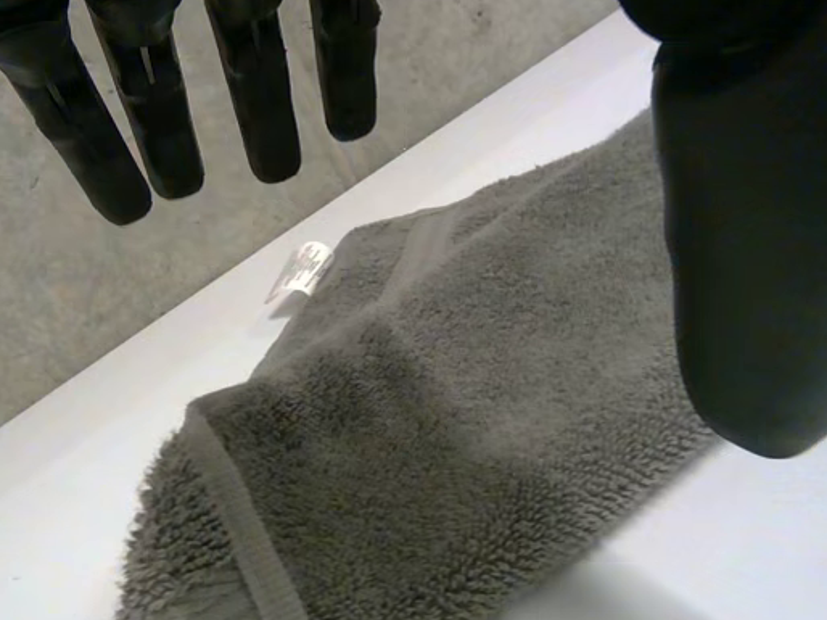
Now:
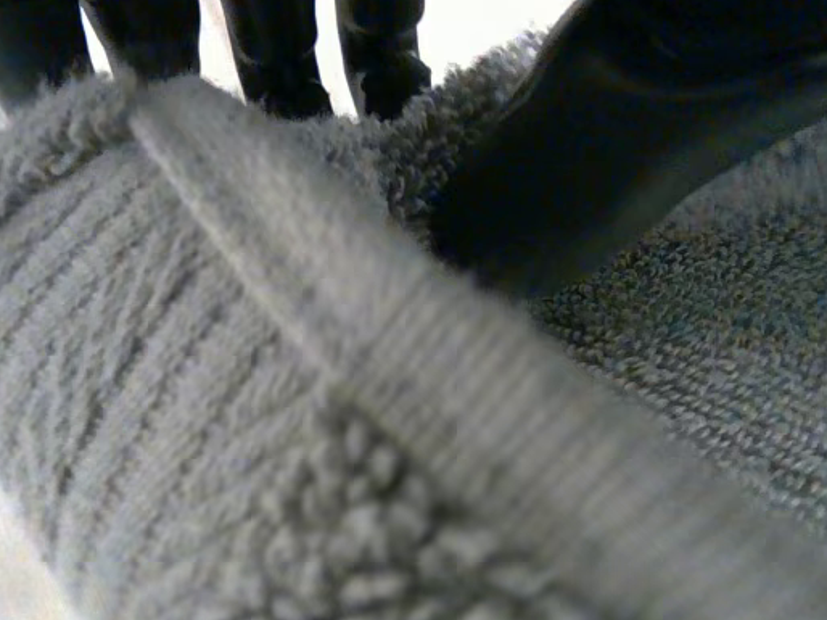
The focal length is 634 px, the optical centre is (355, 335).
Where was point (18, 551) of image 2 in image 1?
out of view
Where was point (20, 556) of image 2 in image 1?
out of view
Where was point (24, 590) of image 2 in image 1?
out of view
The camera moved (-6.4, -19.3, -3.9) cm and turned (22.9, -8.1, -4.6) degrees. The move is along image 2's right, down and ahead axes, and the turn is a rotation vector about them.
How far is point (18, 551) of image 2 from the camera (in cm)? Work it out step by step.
Match in image 1: out of view, so can't triangulate
Depth by eye ≈ 55.1 cm
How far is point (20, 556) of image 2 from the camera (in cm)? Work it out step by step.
Match in image 1: out of view, so can't triangulate
Depth by eye ≈ 55.1 cm
